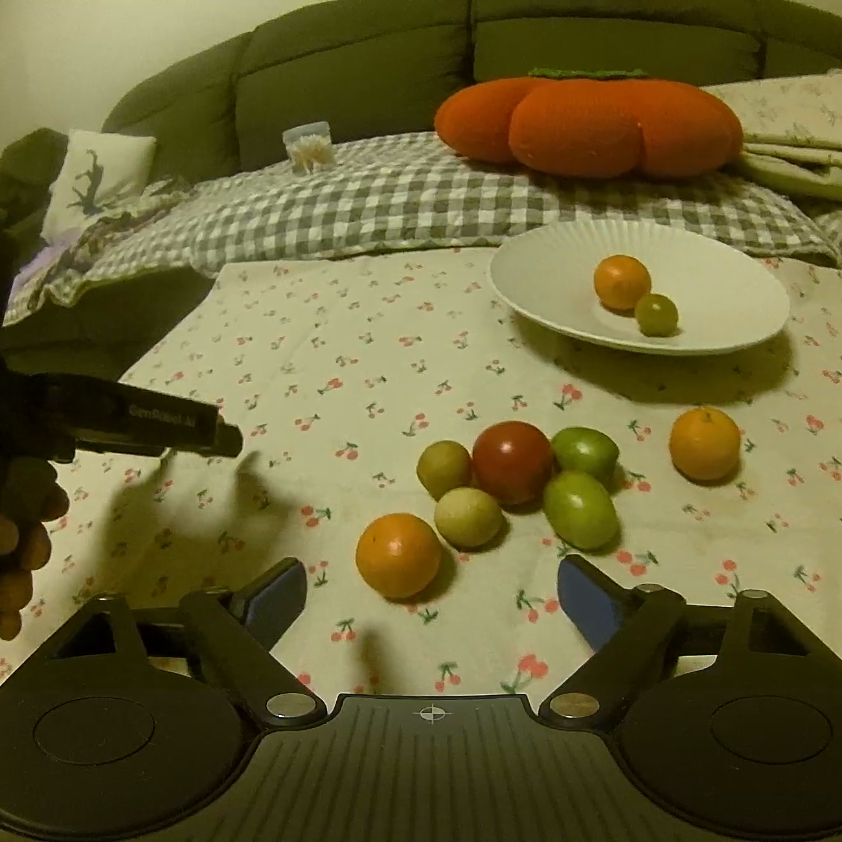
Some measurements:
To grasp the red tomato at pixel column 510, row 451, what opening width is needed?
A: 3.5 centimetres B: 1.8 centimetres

A

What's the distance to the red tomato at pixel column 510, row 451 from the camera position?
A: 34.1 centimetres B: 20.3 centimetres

B

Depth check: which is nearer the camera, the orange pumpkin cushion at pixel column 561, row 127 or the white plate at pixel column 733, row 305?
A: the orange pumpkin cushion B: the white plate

B

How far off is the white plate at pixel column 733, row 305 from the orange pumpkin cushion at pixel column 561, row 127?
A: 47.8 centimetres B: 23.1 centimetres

B

